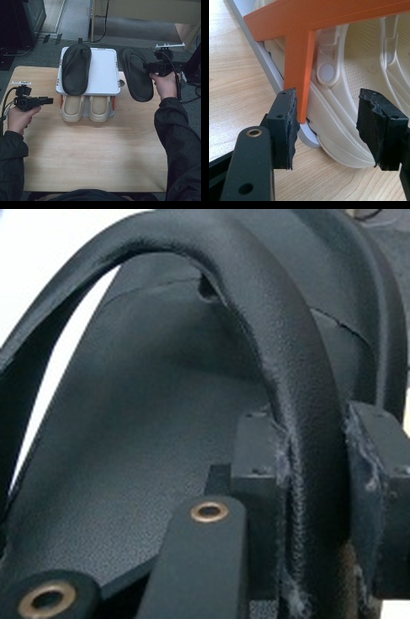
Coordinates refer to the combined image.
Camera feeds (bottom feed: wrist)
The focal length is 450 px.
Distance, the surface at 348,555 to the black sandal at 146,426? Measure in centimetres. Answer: It comes to 10.0 centimeters.
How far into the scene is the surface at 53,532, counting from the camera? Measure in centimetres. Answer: It's about 16.1 centimeters away.
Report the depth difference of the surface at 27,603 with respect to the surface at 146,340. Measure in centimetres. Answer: I'd say -12.5 centimeters.
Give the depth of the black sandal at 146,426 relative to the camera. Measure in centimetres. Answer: About 16.8 centimeters.
